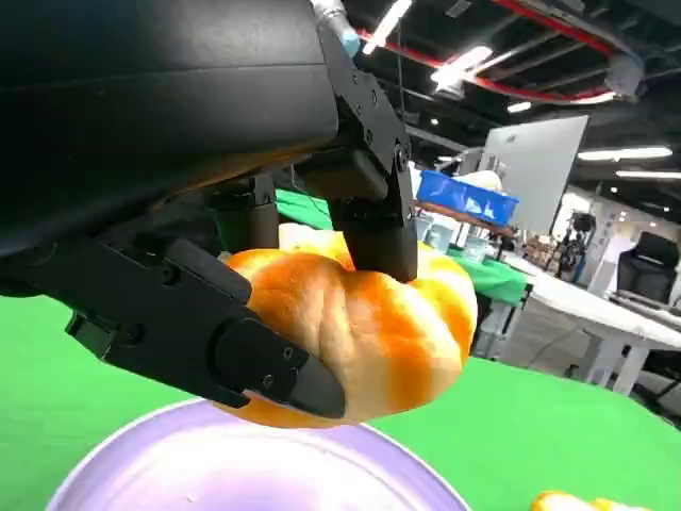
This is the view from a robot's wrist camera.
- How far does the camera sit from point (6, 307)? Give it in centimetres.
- Roughly 34 cm from the viewpoint.
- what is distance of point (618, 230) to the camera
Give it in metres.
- Maybe 5.26 m.
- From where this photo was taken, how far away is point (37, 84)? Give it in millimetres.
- About 50 mm from the camera.
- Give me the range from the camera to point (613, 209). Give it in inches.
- It's roughly 209 in from the lens.
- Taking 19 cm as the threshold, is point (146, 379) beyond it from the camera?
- Yes.
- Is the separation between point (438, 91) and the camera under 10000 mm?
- Yes.
